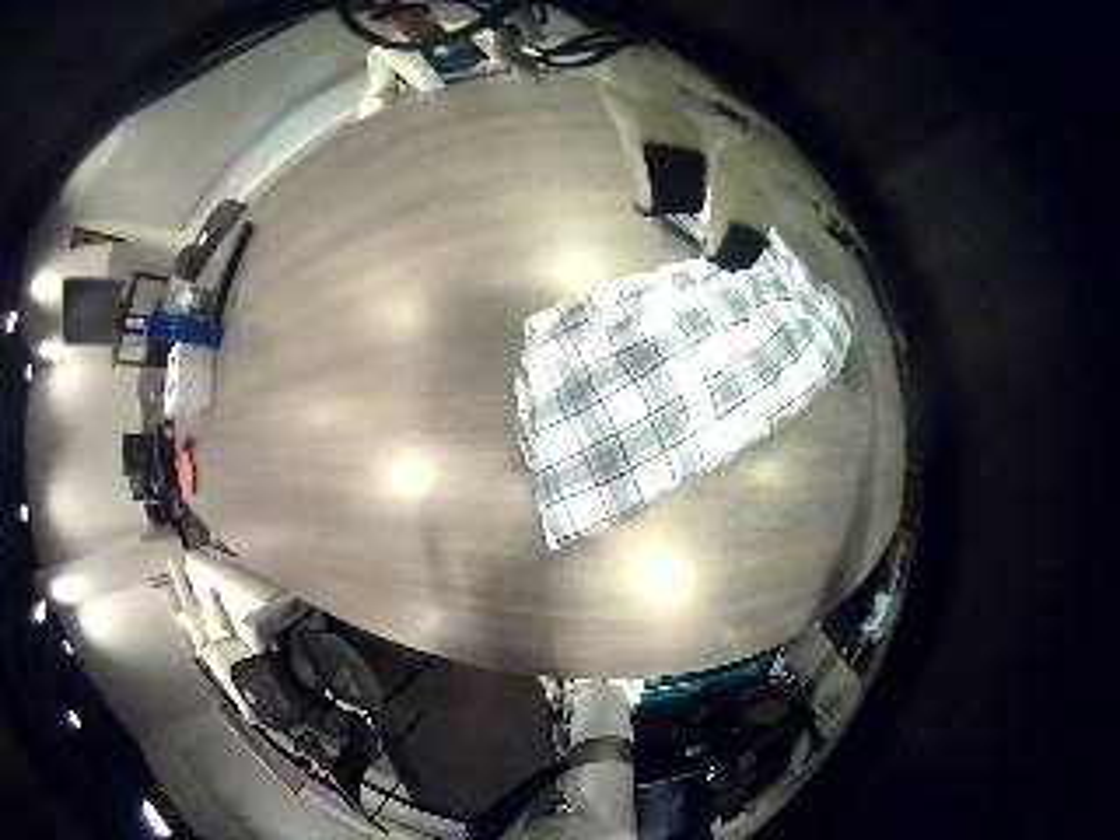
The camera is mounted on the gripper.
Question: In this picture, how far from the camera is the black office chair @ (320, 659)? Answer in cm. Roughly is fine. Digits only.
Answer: 102

